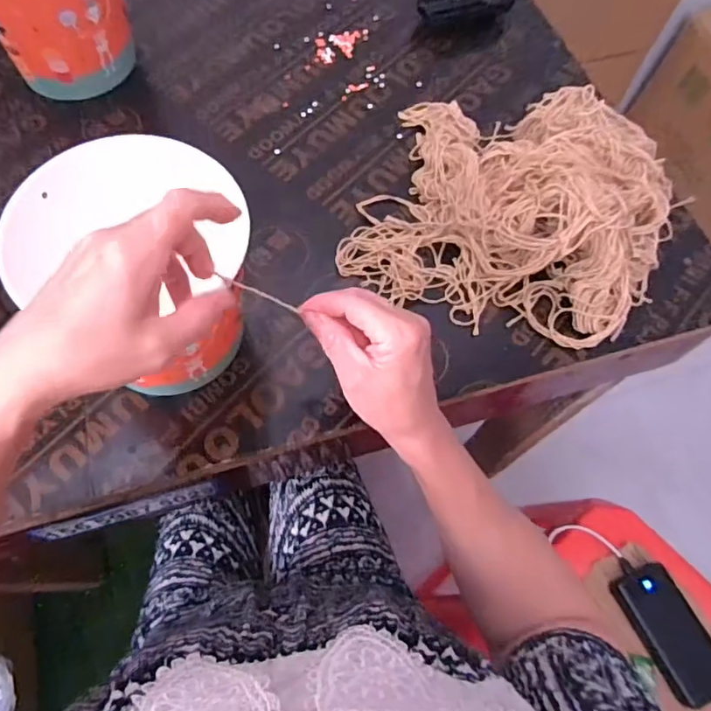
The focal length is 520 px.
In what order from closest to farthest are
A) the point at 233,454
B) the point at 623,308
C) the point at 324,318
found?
the point at 324,318 < the point at 233,454 < the point at 623,308

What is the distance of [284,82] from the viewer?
60.6 centimetres

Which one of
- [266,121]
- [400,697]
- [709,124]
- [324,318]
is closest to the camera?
[400,697]

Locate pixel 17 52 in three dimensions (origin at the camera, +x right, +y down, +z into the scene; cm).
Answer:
(-35.3, -31.4, 52.2)

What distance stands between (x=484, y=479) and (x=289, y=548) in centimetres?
31.4

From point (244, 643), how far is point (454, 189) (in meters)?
0.429

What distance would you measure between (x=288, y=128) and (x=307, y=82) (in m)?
0.074

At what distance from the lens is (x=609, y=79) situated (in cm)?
160.0

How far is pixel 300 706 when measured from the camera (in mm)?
256

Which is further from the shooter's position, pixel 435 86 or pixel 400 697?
pixel 435 86

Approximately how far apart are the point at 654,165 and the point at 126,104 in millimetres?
534

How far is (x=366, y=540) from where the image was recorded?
0.594 meters

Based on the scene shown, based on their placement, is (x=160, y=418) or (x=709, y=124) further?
(x=709, y=124)

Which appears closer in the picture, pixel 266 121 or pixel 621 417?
pixel 266 121

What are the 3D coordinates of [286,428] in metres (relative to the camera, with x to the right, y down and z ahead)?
(-0.060, 0.062, 0.426)

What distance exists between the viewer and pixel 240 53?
2.043 ft

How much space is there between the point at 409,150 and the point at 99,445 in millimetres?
428

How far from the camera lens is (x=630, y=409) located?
1.454 m

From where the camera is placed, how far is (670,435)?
143.2 centimetres

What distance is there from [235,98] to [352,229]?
0.223 meters

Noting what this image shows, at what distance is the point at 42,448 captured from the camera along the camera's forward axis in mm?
393

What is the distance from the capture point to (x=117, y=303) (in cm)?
24.0

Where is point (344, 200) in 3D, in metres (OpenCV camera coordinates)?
(-0.015, -0.154, 0.536)
